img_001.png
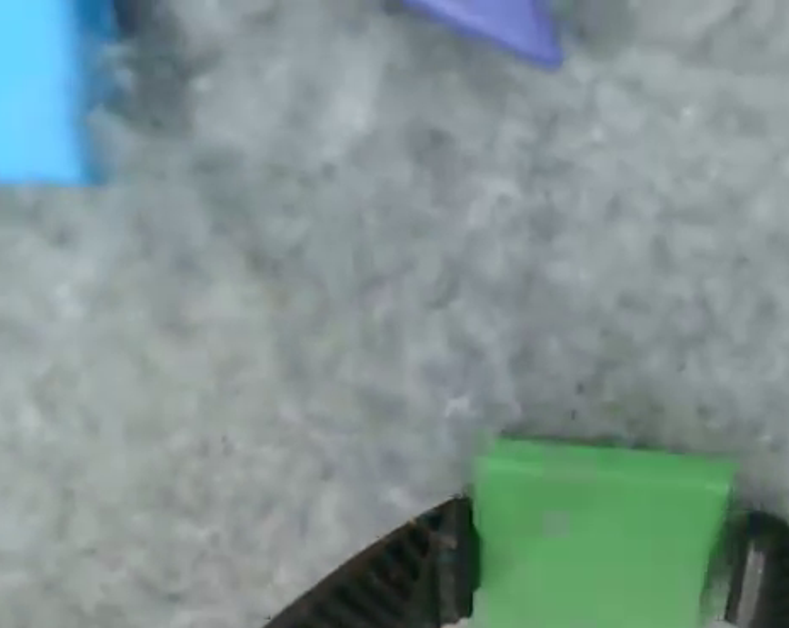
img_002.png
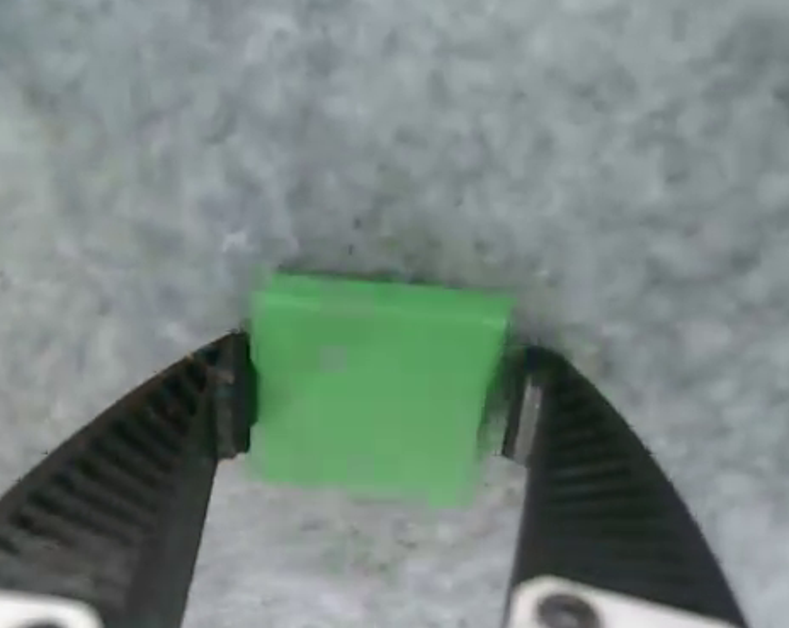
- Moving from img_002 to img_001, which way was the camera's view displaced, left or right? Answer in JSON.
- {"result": "left"}
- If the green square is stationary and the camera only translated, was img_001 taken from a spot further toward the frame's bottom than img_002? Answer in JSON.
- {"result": "no"}
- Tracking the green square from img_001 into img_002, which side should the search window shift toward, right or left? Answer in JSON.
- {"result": "left"}
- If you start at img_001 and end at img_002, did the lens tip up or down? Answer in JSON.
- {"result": "down"}
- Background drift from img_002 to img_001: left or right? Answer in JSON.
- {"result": "right"}
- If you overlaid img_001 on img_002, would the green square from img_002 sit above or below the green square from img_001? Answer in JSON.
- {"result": "above"}
